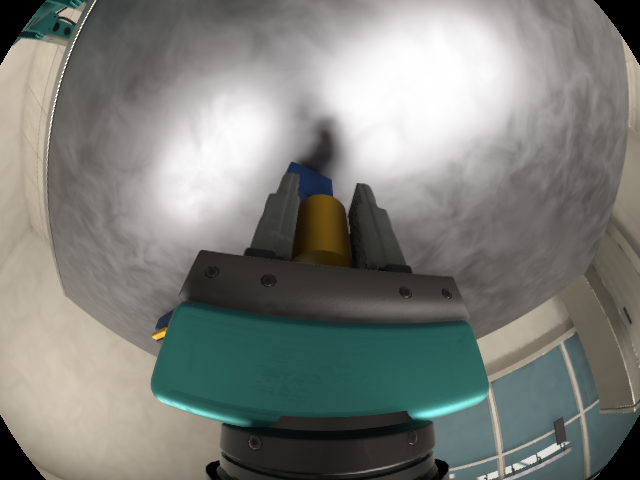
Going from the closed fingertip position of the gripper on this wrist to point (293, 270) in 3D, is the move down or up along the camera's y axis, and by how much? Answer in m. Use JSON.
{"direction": "down", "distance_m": 0.040}

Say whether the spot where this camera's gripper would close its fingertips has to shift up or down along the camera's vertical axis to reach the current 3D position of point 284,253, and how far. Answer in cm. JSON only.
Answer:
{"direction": "down", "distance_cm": 3.6}

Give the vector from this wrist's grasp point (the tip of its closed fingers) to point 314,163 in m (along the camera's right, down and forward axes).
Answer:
(-0.008, -0.039, 0.042)

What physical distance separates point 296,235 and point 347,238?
30 mm

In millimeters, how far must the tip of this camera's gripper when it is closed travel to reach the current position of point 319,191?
24

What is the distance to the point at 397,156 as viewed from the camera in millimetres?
185

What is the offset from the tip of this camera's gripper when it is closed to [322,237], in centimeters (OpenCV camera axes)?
(-0.2, 3.0, -3.4)

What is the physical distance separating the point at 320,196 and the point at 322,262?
0.180ft

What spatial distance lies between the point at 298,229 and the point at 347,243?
0.030 m

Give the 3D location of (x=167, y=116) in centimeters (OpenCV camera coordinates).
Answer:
(-14.6, -11.8, 15.1)

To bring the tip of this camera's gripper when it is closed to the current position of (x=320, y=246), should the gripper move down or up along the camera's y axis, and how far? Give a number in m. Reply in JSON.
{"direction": "down", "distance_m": 0.034}

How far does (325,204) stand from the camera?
0.462 feet

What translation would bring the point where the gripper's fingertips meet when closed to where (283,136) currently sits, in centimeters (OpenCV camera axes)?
(-3.5, -5.9, 2.4)

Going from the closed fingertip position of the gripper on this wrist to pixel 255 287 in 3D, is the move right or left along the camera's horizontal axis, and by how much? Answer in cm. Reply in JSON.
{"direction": "left", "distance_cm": 2.2}

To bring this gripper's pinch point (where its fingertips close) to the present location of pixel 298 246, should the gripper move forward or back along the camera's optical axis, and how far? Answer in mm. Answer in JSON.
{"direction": "back", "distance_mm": 33}

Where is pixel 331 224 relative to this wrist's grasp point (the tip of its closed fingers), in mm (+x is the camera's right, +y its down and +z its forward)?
(3, 22, -24)

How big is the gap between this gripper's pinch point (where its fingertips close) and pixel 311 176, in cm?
4.4

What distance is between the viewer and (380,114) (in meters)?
0.160

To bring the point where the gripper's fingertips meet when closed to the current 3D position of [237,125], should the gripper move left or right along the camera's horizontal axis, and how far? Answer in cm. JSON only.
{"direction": "left", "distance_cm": 7.6}

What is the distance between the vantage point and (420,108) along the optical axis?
6.00 inches
